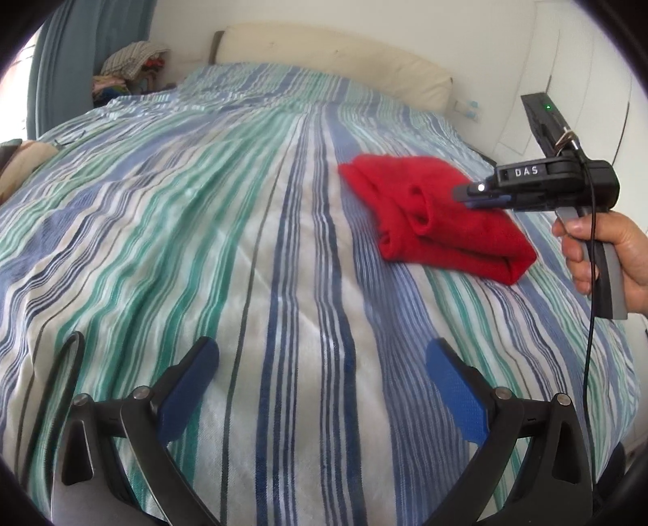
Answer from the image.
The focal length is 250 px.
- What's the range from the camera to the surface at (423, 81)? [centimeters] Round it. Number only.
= 122
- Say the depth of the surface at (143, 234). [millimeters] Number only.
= 151
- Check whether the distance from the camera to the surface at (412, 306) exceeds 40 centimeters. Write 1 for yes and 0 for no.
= 0
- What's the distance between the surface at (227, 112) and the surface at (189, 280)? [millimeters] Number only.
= 556
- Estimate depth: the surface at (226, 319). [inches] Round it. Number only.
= 5
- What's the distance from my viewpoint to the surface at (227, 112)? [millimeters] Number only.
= 500
